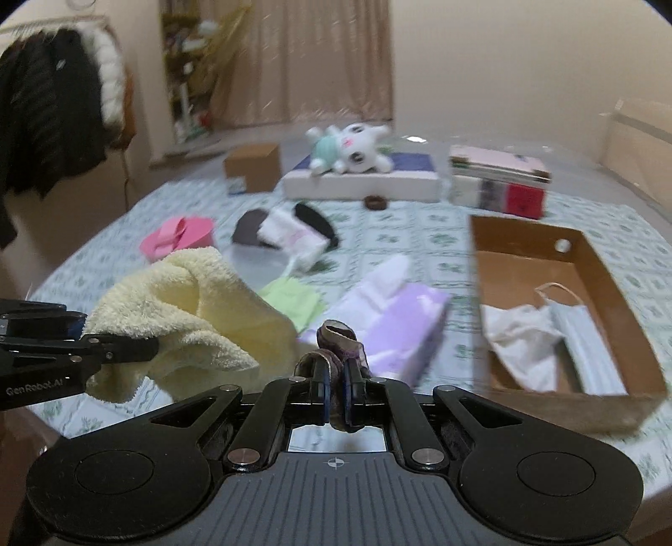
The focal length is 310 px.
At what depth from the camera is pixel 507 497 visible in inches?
1.57

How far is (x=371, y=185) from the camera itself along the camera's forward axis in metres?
0.657

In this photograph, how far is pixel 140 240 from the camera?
24.14 inches

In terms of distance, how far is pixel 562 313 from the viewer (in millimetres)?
337

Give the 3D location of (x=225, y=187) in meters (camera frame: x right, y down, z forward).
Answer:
(-0.312, -0.300, 0.843)

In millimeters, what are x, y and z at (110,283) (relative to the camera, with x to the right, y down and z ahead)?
(-417, -13, 485)

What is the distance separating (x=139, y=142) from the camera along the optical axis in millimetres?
1480

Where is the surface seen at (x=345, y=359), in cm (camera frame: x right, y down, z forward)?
(0.5, 2.7, 11.9)

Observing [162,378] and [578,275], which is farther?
[578,275]

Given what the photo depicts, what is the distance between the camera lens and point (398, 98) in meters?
1.259

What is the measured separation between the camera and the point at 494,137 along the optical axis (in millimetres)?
1261

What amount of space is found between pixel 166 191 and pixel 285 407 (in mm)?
998

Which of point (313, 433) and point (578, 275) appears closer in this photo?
point (313, 433)

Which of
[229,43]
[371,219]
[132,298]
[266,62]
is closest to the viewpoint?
[132,298]

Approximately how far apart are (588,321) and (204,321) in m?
0.450

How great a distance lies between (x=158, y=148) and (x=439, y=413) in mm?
2150

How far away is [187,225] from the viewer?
324mm

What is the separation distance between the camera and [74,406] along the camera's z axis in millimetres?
275

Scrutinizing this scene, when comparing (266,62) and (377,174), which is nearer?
(377,174)

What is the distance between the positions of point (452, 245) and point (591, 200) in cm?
66.5

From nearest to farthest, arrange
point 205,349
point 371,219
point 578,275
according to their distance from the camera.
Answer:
1. point 205,349
2. point 578,275
3. point 371,219

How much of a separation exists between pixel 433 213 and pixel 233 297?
0.510 meters

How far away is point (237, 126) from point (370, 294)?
2.363 meters
